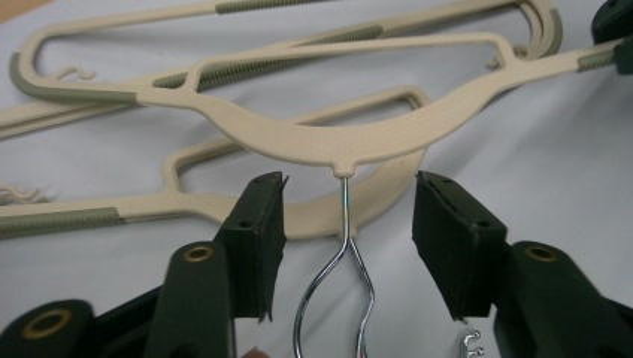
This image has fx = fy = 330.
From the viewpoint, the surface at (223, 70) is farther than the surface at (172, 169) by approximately 28 millimetres.
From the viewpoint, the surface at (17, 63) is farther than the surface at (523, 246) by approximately 138 millimetres.
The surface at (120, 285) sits 149 millimetres from the camera.
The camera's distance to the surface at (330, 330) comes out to 144 millimetres.
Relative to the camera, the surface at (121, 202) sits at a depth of 162 millimetres.
